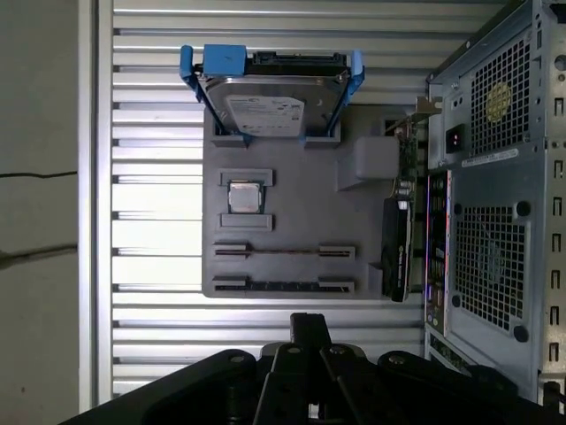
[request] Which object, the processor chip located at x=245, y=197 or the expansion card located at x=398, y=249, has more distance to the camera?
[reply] processor chip
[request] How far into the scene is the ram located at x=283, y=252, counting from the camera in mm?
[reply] 368
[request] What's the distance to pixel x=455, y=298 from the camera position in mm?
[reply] 311
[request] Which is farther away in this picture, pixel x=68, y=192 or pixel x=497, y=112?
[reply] pixel x=68, y=192
